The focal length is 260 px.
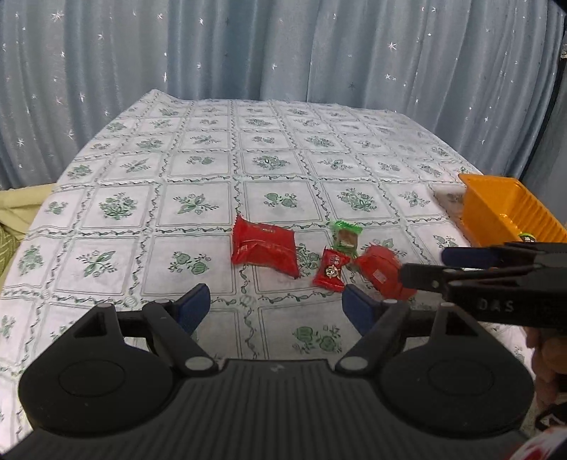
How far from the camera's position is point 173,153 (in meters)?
0.38

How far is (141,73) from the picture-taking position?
0.56 m

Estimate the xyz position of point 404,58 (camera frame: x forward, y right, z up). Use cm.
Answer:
(61.6, 38.8, 50.2)

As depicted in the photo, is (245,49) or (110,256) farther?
(245,49)

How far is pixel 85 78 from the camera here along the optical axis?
20.18 inches

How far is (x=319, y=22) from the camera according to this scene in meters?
0.54

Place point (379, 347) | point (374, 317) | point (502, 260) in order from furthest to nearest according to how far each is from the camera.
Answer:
point (502, 260), point (374, 317), point (379, 347)

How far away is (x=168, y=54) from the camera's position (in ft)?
1.79

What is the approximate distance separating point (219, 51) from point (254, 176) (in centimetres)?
49.2

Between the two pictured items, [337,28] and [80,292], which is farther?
[337,28]

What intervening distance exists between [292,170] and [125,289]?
262 millimetres

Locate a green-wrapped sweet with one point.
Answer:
(346, 238)

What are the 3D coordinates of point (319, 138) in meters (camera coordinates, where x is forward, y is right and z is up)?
(0.471, 0.080, 0.159)

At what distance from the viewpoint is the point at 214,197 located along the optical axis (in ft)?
1.01

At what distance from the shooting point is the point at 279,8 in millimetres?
491

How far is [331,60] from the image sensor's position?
0.64 meters

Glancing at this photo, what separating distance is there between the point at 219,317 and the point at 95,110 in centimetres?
74.3

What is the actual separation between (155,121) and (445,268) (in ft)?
1.78
